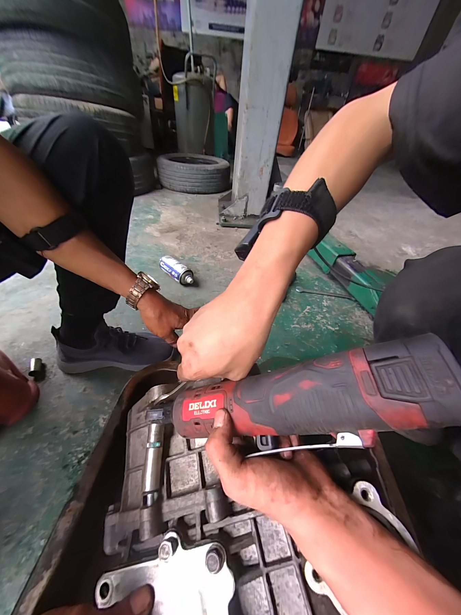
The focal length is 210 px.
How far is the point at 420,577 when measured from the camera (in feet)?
0.437

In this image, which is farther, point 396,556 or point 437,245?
point 437,245

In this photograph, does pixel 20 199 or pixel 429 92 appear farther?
pixel 20 199

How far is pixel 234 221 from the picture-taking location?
4.009 ft

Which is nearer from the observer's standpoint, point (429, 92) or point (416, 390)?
point (416, 390)

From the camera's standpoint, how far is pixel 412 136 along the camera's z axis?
177mm

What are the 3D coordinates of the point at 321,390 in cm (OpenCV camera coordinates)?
(6.1, 5.6, 14.1)

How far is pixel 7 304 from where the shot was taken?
2.083ft

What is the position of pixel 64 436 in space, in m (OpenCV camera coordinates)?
(-0.318, 0.247, 0.399)

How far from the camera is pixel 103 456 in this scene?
0.303 metres

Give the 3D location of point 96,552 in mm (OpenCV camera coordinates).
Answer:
(-172, 316, 269)

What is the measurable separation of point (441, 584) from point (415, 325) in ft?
0.589

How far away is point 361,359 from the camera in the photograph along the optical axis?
0.448 ft

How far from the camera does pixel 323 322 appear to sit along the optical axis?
0.688 meters

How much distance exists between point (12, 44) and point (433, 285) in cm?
177.0

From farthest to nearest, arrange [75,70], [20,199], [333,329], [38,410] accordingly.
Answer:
[75,70]
[333,329]
[38,410]
[20,199]

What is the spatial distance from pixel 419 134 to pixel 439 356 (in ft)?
0.613

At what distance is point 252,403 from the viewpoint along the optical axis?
0.171m

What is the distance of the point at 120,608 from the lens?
0.166 m

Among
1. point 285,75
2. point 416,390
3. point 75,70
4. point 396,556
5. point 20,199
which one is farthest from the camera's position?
point 75,70

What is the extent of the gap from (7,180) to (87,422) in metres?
0.417

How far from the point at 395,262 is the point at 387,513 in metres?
1.181

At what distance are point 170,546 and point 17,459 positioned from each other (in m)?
0.374
